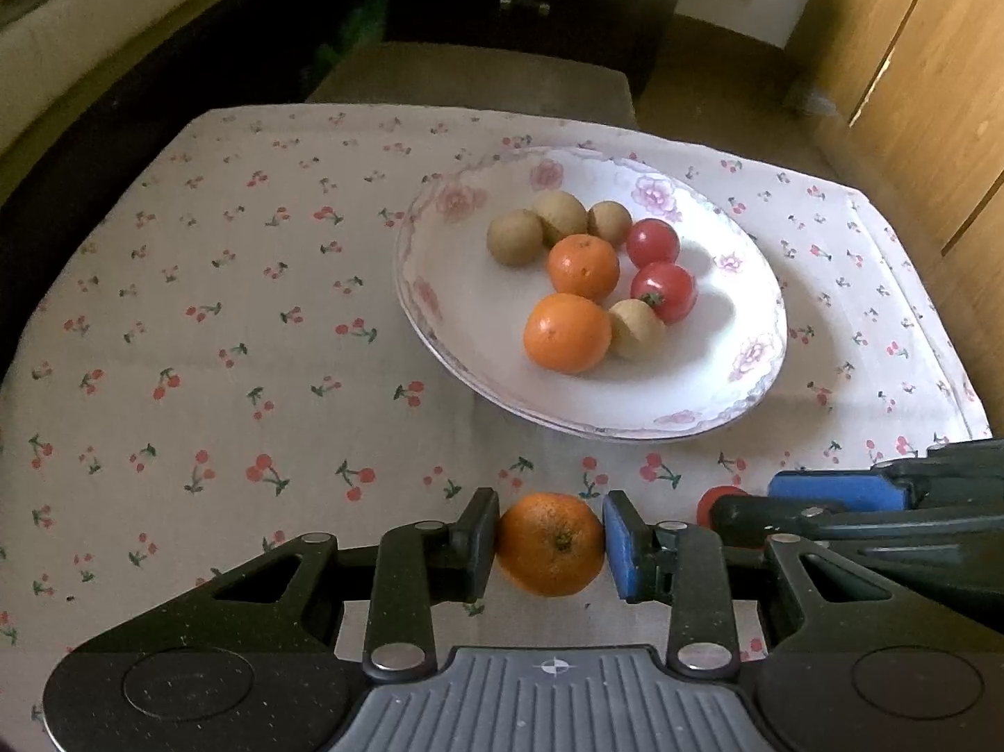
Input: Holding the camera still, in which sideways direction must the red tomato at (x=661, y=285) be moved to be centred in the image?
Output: left
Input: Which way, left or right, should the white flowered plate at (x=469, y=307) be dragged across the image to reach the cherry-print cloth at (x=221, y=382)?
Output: left
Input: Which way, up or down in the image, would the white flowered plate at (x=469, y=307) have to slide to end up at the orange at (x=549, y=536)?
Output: down
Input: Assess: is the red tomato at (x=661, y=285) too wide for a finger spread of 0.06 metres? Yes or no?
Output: no
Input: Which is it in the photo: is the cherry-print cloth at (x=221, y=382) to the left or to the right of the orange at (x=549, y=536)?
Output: left
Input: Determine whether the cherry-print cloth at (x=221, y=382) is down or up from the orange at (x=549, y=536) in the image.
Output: up
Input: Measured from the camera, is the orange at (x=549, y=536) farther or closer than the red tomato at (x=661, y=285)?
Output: closer
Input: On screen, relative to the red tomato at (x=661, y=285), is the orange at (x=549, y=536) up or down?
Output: down
